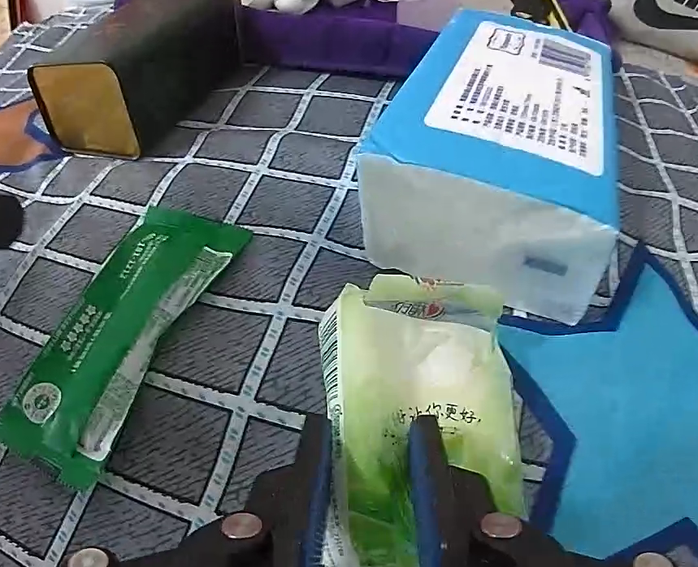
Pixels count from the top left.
**Depth estimate for the point at x=132, y=422, please. (in mm)**
about 156 mm

**Depth estimate for the large blue tissue brick at x=506, y=140, please. (in mm)**
about 158 mm

**Depth estimate for the checked bedspread at x=279, y=140, please. (in mm)**
about 254 mm

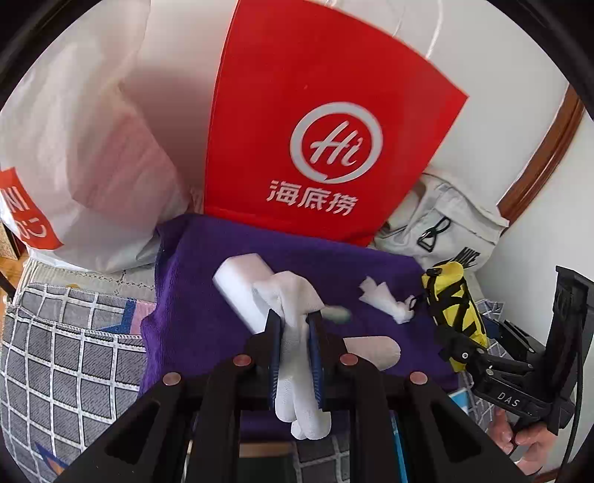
**Depth estimate for the red paper bag at x=327, y=123, please. (in mm)**
about 165 mm

**Depth estimate for the crumpled white cloth at x=386, y=301, please. (in mm)**
about 280 mm

**Depth estimate for the point at x=327, y=144, please. (in mm)**
about 182 mm

